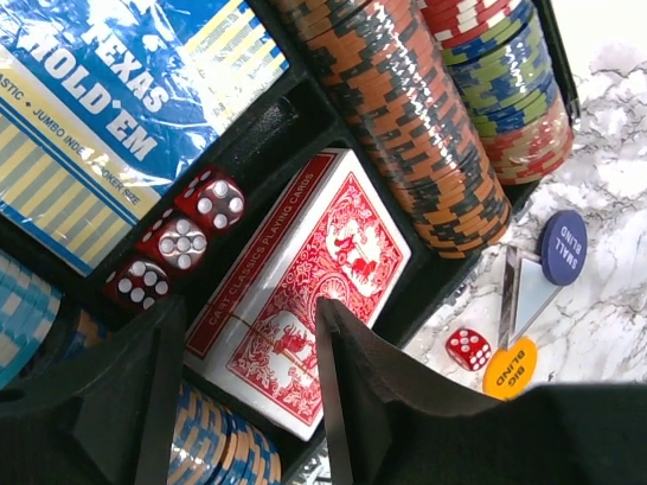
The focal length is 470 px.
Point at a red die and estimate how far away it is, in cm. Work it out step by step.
Position in the image: (467, 348)
Endpoints: (453, 333), (484, 364)
Size in pixels = √((484 - 453)² + (364 - 333)²) = 44 px
True size ≈ 2.4 cm
Distance = focal length × true size / size in pixels = 470 × 2.4 / 44 = 25.6 cm
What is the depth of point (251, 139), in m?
0.168
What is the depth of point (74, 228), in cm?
13.0
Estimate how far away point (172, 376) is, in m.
0.123
